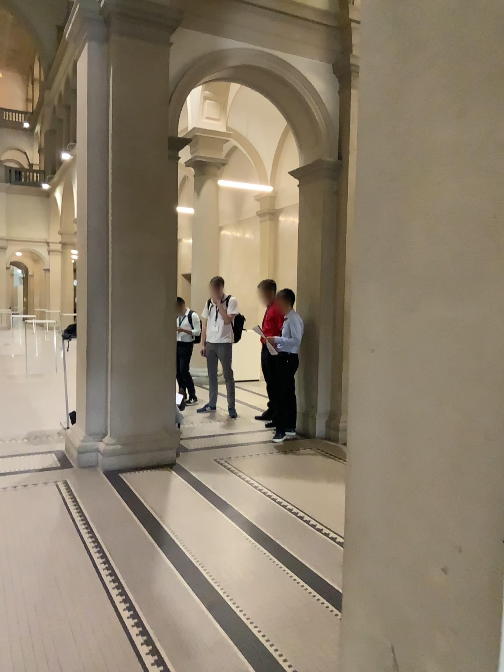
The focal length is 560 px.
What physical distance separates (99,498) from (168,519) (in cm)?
70

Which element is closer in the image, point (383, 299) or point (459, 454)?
point (459, 454)

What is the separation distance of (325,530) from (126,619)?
5.07 feet

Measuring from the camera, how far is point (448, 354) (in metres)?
1.24

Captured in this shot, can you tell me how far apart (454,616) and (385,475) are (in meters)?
0.35

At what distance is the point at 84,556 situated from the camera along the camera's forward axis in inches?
132

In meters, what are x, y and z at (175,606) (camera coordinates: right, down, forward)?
(-0.38, 1.40, 2.83)

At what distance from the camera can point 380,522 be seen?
4.73 feet

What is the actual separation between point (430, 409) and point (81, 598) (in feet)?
7.83

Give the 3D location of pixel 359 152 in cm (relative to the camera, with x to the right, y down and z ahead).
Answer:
(30, -48, 153)

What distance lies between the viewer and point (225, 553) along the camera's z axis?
3.43 metres

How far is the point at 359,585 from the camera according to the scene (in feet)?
4.95

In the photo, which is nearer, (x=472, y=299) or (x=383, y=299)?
(x=472, y=299)

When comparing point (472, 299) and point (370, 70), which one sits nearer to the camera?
point (472, 299)

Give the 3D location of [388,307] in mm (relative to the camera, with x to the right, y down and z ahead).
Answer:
(350, -55, 1430)

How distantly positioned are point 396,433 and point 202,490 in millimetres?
3447

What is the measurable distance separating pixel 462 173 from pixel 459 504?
709 millimetres

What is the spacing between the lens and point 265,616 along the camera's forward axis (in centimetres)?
273

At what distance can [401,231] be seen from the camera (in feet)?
4.51

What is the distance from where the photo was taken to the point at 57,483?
465 centimetres

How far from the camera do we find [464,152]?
3.90 ft
